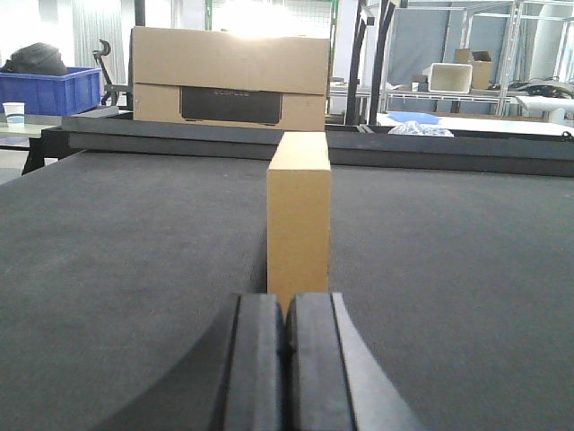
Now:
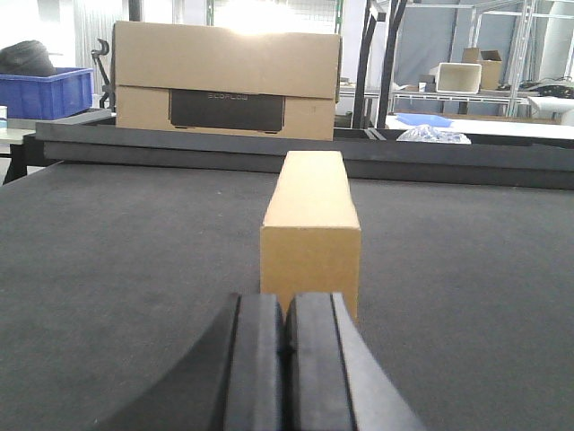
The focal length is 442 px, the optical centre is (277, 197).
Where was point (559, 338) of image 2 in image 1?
[492, 273]
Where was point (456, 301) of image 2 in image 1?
[417, 250]
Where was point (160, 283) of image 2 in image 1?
[182, 236]
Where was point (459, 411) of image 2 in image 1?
[406, 312]
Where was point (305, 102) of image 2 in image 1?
[299, 98]
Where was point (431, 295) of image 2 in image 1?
[397, 247]
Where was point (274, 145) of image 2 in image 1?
[272, 136]
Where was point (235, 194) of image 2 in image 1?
[239, 176]
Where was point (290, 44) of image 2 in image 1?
[286, 46]
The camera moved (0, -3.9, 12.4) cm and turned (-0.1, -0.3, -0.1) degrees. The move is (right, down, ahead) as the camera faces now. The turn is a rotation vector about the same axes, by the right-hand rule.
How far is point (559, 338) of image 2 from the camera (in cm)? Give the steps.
Same point in image 1: (492, 273)
Lens distortion: small
Corrected for the turn = (492, 273) rotated by (0.1, 0.3, 0.1) degrees = (495, 273)
Parallax in y = 273 - 338 = -65 px
Pixels from centre = 273 - 197 = 76 px
Depth = (focal length × move down - pixels from centre × move ahead) / parallax = (442 × (-3.9) - 76 × 12.4) / (-65) = (-1723.8 - 942.4) / (-65) = -2666.2 / (-65) = 41.0 cm
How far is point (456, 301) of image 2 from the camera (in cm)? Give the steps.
Same point in image 1: (417, 250)
Lens distortion: small
Corrected for the turn = (417, 250) rotated by (0.1, 0.3, 0.1) degrees = (419, 250)
Parallax in y = 250 - 301 = -51 px
Pixels from centre = 250 - 197 = 53 px
Depth = (focal length × move down - pixels from centre × move ahead) / parallax = (442 × (-3.9) - 53 × 12.4) / (-51) = (-1723.8 - 657.2) / (-51) = -2381 / (-51) = 46.7 cm
